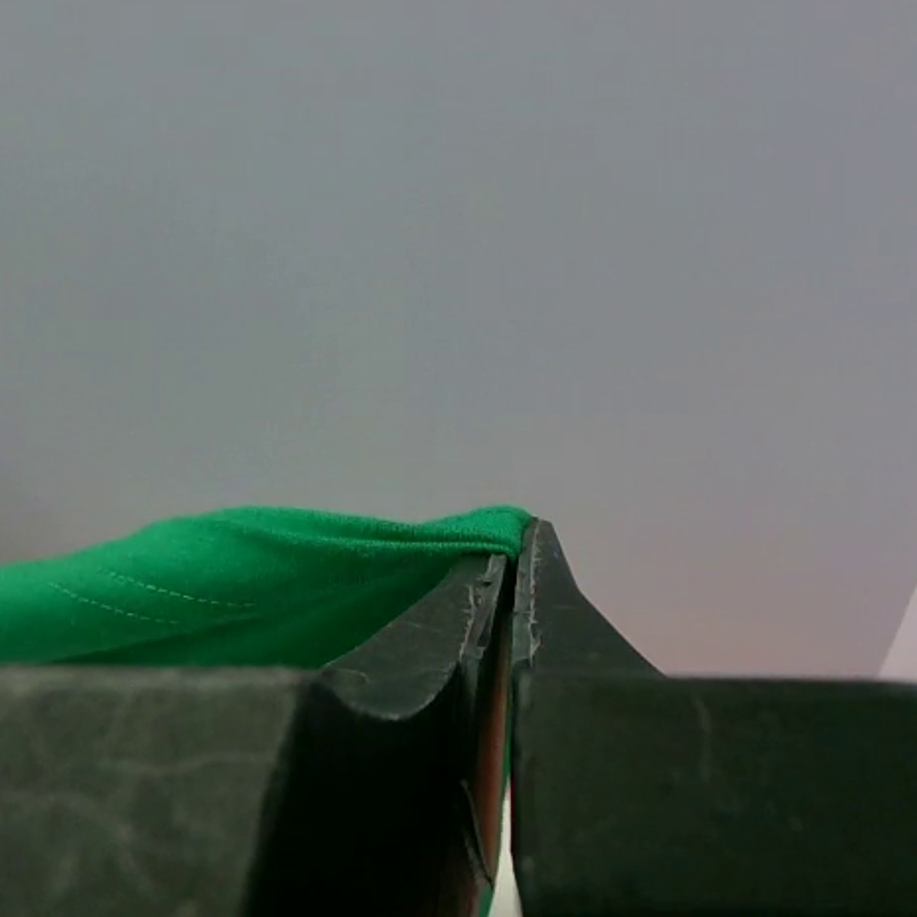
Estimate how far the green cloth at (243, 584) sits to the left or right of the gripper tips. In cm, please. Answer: 4.6 centimetres to the left
